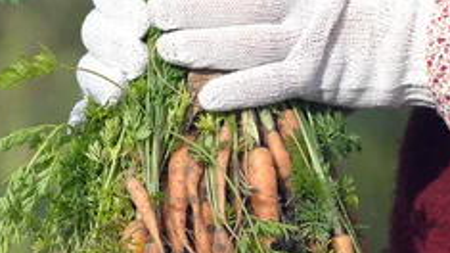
Find the distance between the bunch of carrots at (179, 188) and the white glove at (297, 27).
~12.4 centimeters

Find the distance between the spot at pixel (320, 106) and the spot at pixel (324, 232).
~10.7 centimeters

Find the distance between the spot at pixel (123, 232) and the spot at pixel (318, 45).
~16.8 centimeters

the depth at the white glove at (297, 27)?
~118.7 centimeters

distance from camera to the spot at pixel (318, 45)?
~119.1 centimeters

Quick one: depth of the bunch of carrots at (179, 188)?
~119.4 centimeters

Where along the depth axis is the spot at pixel (123, 232), counting from the camera?
~118.1 centimeters

How far back from the lens is the spot at pixel (324, 232)?
~117.7 centimeters

